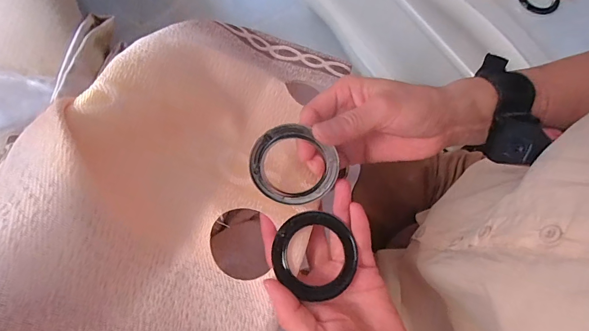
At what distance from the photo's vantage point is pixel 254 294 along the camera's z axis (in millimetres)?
258

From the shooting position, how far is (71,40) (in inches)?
21.51

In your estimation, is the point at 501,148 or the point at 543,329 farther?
the point at 501,148

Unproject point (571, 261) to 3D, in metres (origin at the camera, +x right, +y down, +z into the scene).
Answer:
(0.149, 0.052, 0.192)

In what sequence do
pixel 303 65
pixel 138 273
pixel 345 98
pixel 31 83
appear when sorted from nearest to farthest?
1. pixel 138 273
2. pixel 345 98
3. pixel 303 65
4. pixel 31 83

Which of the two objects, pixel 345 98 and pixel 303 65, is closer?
pixel 345 98

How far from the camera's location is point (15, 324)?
0.187 meters

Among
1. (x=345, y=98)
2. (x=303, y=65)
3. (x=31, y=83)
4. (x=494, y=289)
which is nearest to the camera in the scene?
(x=494, y=289)

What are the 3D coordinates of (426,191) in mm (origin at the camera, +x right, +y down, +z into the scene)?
(159, 31, 430)

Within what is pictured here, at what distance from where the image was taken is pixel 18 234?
7.21 inches

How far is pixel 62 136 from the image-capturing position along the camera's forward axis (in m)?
0.195

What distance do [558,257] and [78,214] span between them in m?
0.265

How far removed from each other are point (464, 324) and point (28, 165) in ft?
1.126

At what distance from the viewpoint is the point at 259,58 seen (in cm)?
35.5

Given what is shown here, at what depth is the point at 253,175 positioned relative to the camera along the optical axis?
265mm

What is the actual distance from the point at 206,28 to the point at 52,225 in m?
0.217

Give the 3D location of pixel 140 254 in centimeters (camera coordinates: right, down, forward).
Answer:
(-10.3, 6.0, 24.0)

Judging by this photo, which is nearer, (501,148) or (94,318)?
(94,318)

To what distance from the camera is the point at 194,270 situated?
259 mm

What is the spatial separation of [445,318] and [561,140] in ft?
0.626

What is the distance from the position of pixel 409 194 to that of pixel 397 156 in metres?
0.149

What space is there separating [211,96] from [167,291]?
147 mm

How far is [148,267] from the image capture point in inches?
9.72
